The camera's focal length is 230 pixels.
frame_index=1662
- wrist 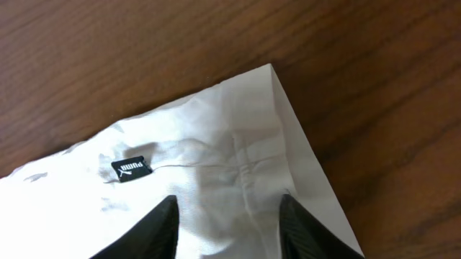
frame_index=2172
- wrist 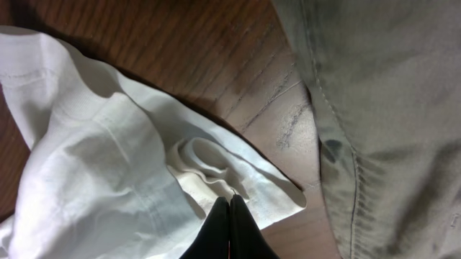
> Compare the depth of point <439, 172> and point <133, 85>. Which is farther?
Point <133, 85>.
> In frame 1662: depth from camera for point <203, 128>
0.110 meters.
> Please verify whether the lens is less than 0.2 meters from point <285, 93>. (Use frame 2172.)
Yep.
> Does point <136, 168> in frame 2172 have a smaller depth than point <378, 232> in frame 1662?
Nope.
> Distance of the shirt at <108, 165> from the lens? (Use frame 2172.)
0.137 meters.
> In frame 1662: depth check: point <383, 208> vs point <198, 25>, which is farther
Point <198, 25>.
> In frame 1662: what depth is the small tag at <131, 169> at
0.113 meters.
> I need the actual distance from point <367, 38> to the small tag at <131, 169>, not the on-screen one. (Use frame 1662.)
0.125 meters.
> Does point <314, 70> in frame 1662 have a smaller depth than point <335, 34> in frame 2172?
Nope.
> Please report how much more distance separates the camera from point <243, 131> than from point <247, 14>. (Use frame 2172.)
0.034 meters.
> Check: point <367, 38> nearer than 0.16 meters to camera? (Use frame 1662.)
Yep.
